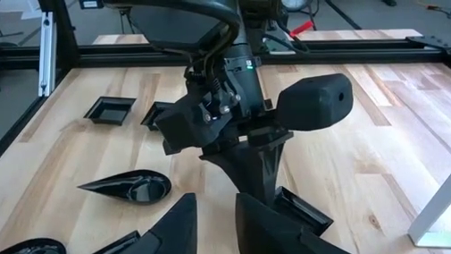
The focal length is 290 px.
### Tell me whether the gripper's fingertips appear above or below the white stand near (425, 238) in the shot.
The gripper's fingertips appear above the white stand near (425, 238) in the shot.

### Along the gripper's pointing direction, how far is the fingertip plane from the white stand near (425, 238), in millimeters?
Looks like 134 millimeters.

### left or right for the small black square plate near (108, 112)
From what I can see, left.

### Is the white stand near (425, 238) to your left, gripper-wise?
No

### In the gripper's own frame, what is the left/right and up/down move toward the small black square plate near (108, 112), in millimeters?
It's 146 millimeters left and 35 millimeters down.

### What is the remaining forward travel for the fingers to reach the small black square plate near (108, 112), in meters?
About 0.351 meters, forward only.

